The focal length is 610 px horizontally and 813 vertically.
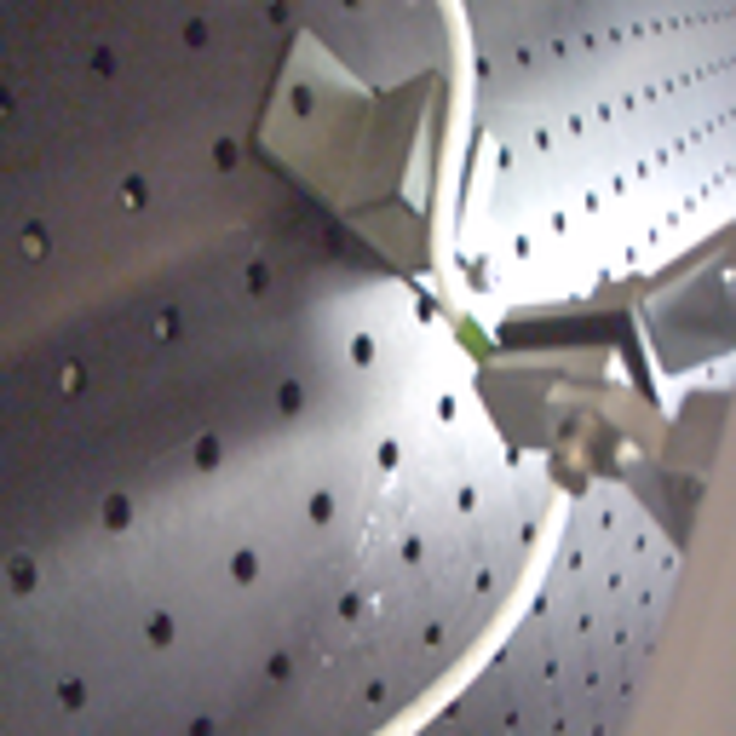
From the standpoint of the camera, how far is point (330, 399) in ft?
0.536

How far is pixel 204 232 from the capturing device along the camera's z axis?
141 mm

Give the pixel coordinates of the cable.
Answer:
[451,175]

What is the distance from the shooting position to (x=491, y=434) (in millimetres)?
199

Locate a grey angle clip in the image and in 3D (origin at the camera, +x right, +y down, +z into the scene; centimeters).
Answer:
(365,135), at (-0.2, -4.9, 16.1)

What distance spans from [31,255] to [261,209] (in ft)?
0.197

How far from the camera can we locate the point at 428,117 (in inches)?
5.66

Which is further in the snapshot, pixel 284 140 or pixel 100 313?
pixel 284 140

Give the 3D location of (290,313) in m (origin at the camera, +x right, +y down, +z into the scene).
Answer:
(-0.021, -0.011, 0.155)

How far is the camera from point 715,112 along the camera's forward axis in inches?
12.06

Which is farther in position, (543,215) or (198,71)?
(543,215)

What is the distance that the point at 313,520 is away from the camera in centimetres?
16.3

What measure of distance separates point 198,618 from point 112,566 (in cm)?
2.5

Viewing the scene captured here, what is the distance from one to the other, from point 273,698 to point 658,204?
234mm

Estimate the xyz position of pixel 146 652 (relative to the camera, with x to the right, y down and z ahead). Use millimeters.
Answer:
(-55, 51, 135)

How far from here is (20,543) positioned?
117 millimetres

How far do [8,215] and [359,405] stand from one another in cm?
9.9

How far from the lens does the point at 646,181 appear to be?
0.842ft

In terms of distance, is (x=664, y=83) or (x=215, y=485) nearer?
(x=215, y=485)
